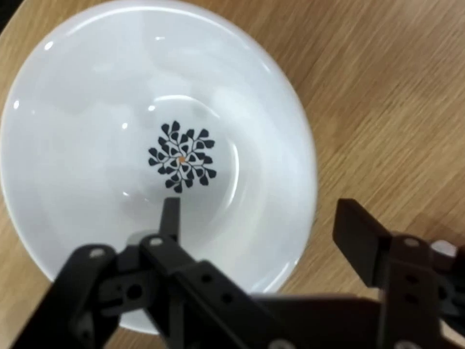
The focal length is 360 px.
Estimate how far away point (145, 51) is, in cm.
16.1
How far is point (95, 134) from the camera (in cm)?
19.3
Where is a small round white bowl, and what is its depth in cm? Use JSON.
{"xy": [152, 112], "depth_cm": 19.9}
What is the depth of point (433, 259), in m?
0.118
